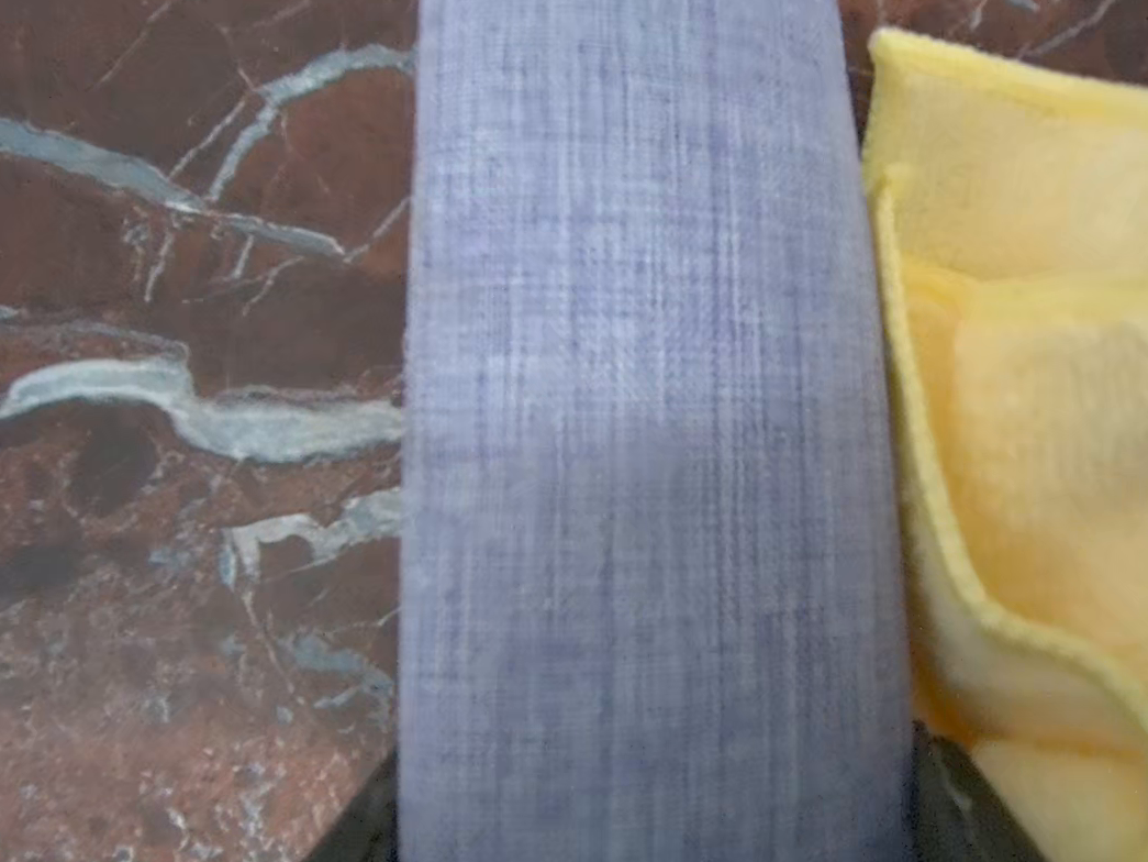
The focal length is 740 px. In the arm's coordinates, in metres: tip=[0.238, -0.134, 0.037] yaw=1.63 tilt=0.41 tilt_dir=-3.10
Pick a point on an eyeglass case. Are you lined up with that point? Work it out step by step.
Eyeglass case: pixel (642, 389)
Where the gripper would land: (680, 780)
Gap right in the picture ≈ -0.004 m
Gap up in the picture ≈ 0.048 m
Picture right, in the arm's axes = (cos(yaw), sin(yaw)) = (cos(1.63), sin(1.63)) = (-0.059, 0.998)
Picture up, in the arm's axes = (-sin(yaw), cos(yaw)) = (-0.998, -0.059)
Move = gap right × picture right + gap up × picture up = -0.004 × (-0.059, 0.998) + 0.048 × (-0.998, -0.059) = (-0.048, -0.007) m
Goal = tip + move = (0.238, -0.134) + (-0.048, -0.007) = (0.190, -0.141) m
Length of the move = √((-0.048)² + (-0.007)²) = 0.049 m
Lined up (within 0.02 m)? 0.049 ≥ 0.02, so no
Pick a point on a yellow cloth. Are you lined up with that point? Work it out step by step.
Yellow cloth: pixel (1147, 445)
Where the gripper would land: (680, 780)
Gap right in the picture ≈ 0.055 m
Gap up in the picture ≈ 0.042 m
Picture right, in the arm's axes = (cos(yaw), sin(yaw)) = (cos(1.63), sin(1.63)) = (-0.059, 0.998)
Picture up, in the arm's axes = (-sin(yaw), cos(yaw)) = (-0.998, -0.059)
Move = gap right × picture right + gap up × picture up = 0.055 × (-0.059, 0.998) + 0.042 × (-0.998, -0.059) = (-0.045, 0.052) m
Goal = tip + move = (0.238, -0.134) + (-0.045, 0.052) = (0.193, -0.082) m
Length of the move = √((-0.045)² + 0.052²) = 0.069 m
Lined up (within 0.02 m)? 0.069 ≥ 0.02, so no
